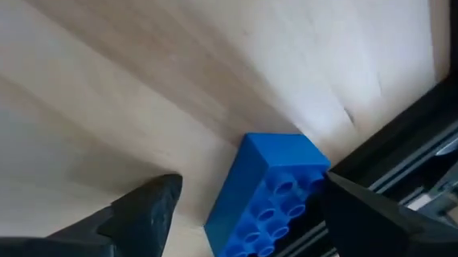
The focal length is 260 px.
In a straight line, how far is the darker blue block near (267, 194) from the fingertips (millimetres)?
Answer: Looks like 12 millimetres.
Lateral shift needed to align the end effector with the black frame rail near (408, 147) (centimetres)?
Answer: 8.6 centimetres right, roughly.
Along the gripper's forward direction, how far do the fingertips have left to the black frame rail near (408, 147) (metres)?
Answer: About 0.028 metres.
